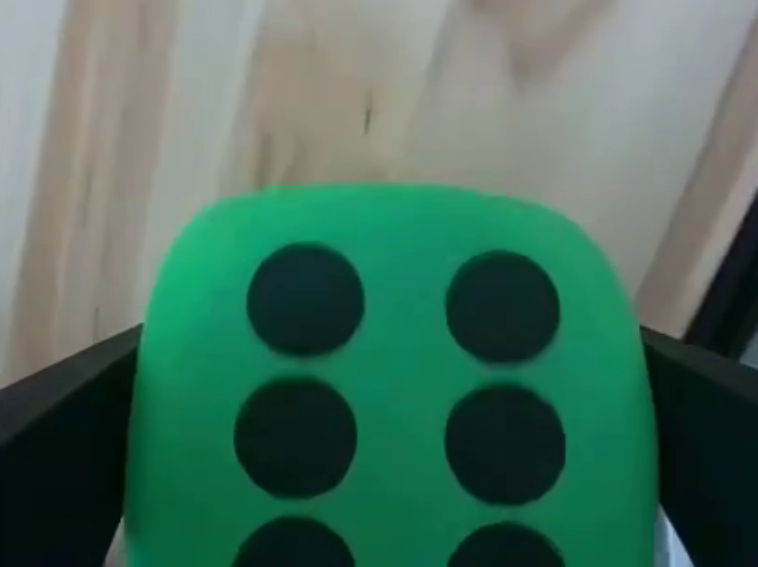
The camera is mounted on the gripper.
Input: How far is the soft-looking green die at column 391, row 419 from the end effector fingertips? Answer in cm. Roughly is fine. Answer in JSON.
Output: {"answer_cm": 3}
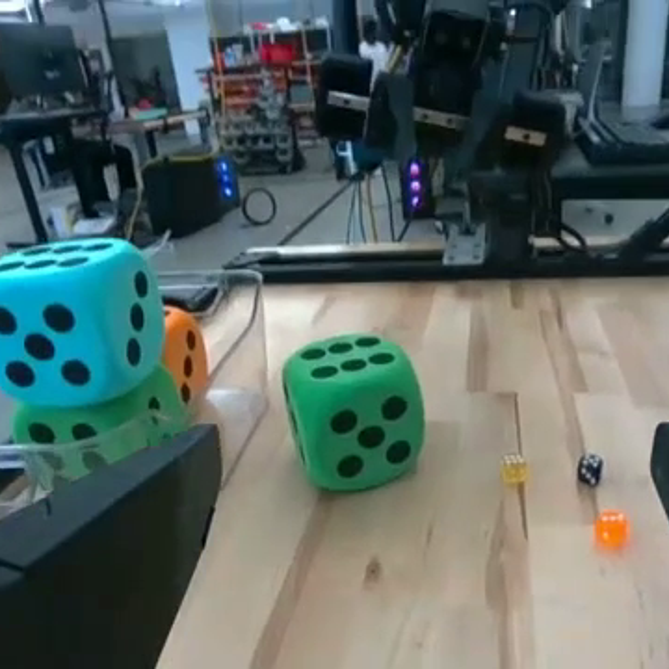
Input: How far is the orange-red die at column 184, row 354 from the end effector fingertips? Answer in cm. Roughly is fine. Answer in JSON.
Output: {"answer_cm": 40}
